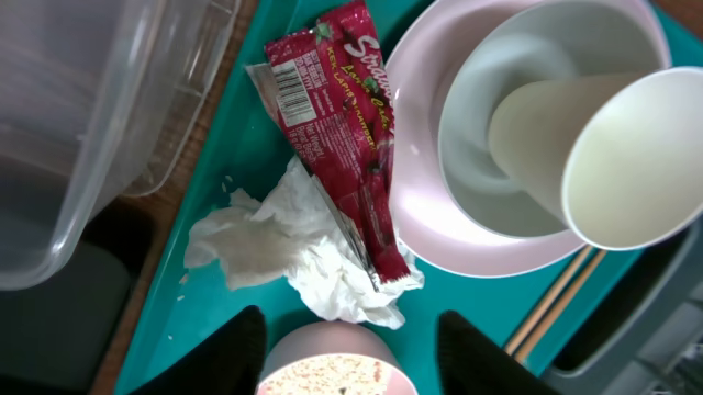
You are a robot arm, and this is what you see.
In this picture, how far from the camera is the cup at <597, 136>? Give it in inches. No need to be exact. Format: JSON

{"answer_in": 6}

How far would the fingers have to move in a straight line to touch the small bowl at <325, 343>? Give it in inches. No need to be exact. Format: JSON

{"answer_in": 6}

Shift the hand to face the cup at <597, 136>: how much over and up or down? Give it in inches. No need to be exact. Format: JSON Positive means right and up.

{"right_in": 4, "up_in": 1}

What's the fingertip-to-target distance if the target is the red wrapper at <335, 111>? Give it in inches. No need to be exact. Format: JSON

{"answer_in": 5}

